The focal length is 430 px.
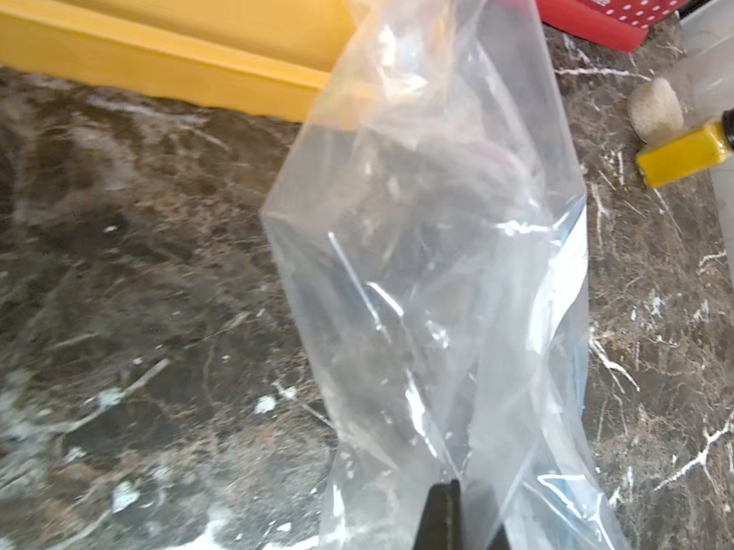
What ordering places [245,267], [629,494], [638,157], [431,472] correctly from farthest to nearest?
1. [638,157]
2. [629,494]
3. [245,267]
4. [431,472]

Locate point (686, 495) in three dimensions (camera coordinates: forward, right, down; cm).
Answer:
(38.2, 31.9, 20.8)

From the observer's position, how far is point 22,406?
20.6cm

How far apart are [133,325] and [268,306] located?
0.191 ft

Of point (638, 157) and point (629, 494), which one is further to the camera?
point (638, 157)

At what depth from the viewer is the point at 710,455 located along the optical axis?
16.22 inches

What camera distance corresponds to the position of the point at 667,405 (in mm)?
392

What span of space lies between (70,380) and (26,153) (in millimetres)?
93

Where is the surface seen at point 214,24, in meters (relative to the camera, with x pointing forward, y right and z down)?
(0.259, -0.081, -0.130)

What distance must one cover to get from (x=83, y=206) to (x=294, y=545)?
0.181 metres

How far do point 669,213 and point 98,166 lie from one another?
53.5 cm

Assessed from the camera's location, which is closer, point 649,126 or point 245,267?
point 245,267

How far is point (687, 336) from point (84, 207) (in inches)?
21.08

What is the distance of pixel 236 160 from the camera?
0.257m

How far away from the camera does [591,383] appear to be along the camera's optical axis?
34.8 cm

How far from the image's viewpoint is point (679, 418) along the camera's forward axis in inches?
15.66

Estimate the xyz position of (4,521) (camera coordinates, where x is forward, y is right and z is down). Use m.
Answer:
(0.198, -0.132, 0.086)

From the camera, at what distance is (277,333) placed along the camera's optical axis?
0.819 ft

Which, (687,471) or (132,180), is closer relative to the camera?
(132,180)

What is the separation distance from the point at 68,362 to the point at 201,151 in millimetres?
109

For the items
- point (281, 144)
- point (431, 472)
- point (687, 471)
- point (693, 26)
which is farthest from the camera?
point (693, 26)

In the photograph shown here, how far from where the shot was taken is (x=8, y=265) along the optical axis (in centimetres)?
21.1

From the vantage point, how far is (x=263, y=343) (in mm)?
245
